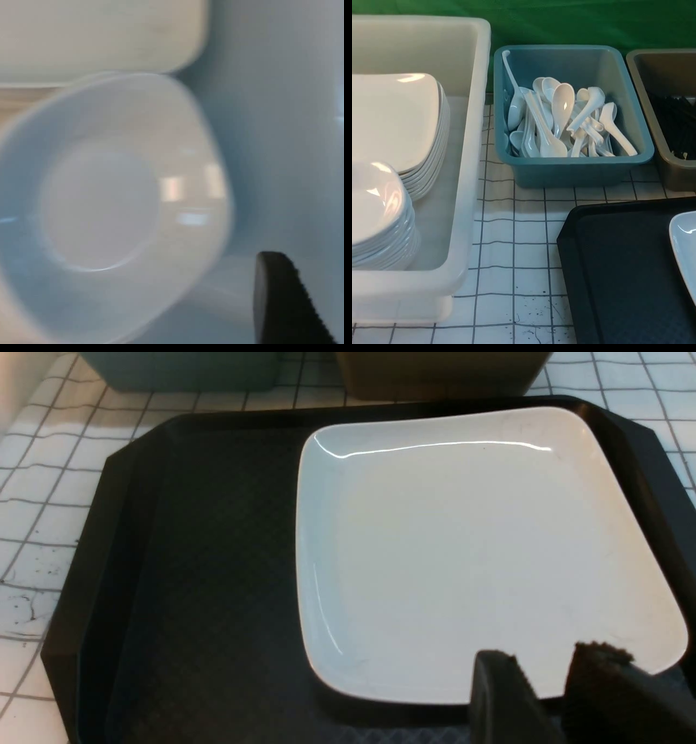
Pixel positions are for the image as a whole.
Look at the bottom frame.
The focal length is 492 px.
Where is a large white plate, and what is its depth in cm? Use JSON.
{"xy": [462, 553], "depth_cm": 37.5}
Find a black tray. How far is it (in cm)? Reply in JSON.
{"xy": [190, 581], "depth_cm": 36.9}
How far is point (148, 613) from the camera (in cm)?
35.4
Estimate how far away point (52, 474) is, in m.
0.436
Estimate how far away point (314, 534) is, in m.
0.388
